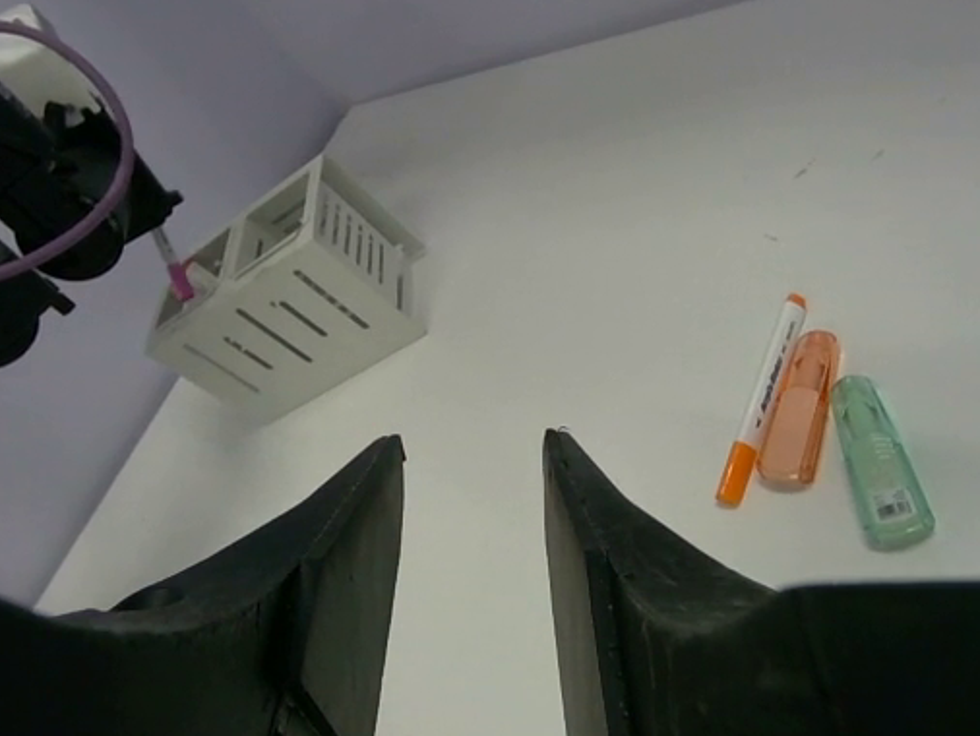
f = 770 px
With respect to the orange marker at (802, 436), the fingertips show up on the left side of the frame.
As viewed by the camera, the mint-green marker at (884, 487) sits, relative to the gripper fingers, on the right.
